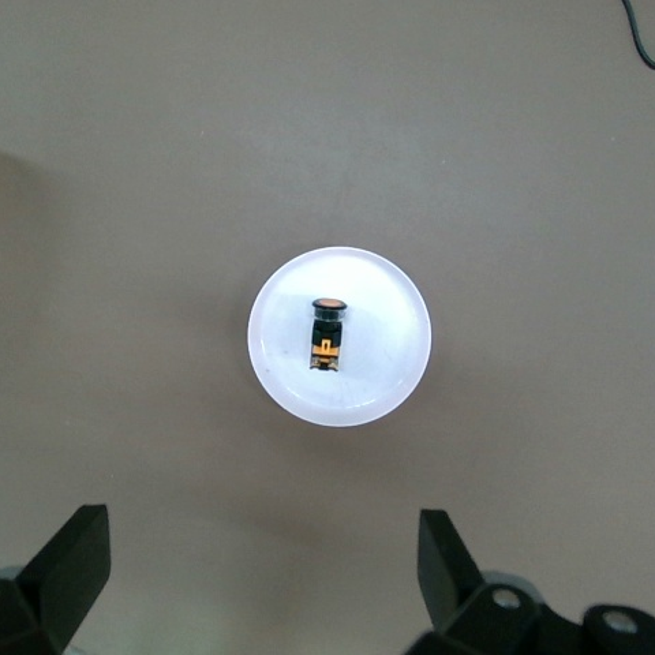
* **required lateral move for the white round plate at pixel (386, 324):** Right.
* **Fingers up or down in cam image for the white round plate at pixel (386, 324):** Up.
